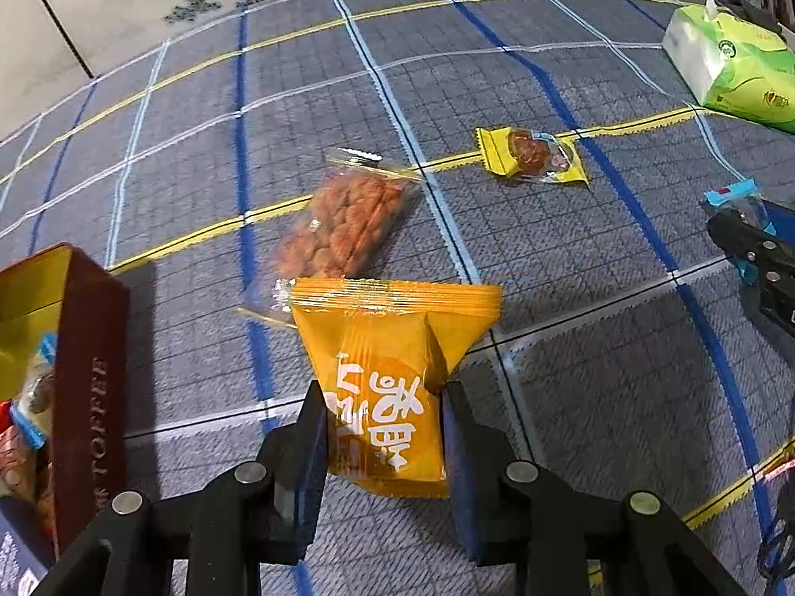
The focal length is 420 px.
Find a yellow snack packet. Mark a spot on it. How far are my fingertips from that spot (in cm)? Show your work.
Where the fingertips would meet: pixel (386, 395), depth ≈ 13.1 cm
Yellow snack packet: pixel (383, 345), depth ≈ 11.3 cm
Ahead = object depth - fingertip depth = 11.3 - 13.1 = -1.8 cm
Right of the fingertips ≈ -0.1 cm
Down from the fingertips ≈ -1.9 cm
Distance = √(ahead² + right² + down²) = √((-1.8)² + (-0.1)² + (-1.9)²) = 2.6 cm
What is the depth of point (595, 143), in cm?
22.5
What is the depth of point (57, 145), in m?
0.33
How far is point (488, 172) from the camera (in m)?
0.22
